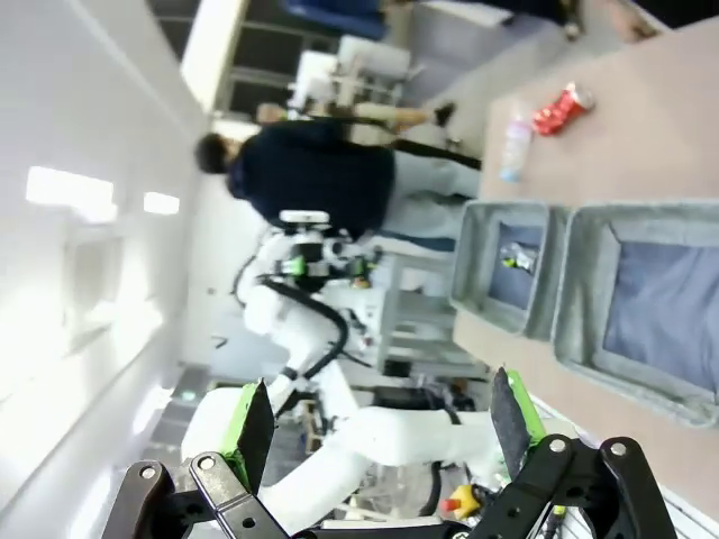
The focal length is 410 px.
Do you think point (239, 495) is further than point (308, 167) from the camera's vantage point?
No

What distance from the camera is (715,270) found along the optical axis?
0.34 metres

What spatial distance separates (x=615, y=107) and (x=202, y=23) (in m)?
6.83

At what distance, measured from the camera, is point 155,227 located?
13.192 feet

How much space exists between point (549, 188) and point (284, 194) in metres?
0.99

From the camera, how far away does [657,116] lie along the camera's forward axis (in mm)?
436

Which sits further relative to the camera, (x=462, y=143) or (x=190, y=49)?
(x=190, y=49)

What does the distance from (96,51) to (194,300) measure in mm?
4016

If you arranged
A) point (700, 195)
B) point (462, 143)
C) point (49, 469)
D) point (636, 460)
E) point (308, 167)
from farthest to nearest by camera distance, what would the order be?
point (462, 143) > point (49, 469) > point (308, 167) > point (700, 195) > point (636, 460)

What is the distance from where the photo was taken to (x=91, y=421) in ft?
8.37

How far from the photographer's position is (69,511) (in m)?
2.00

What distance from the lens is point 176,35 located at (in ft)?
17.52

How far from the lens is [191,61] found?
5.45 metres

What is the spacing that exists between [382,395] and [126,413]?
2.48m

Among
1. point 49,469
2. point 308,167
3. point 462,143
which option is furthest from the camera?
point 462,143

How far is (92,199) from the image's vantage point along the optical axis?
241.9 centimetres

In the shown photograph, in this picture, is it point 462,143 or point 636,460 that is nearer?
point 636,460

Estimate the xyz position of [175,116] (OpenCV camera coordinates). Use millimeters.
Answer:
(-2061, -1844, 4102)

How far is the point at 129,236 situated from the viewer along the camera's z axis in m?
3.28

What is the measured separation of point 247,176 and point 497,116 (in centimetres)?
91.0

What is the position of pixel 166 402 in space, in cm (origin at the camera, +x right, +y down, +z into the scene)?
(-239.3, 153.8, 462.9)

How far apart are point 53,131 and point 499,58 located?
294.7cm

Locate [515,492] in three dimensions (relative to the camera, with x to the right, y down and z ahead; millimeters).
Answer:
(35, 48, 79)
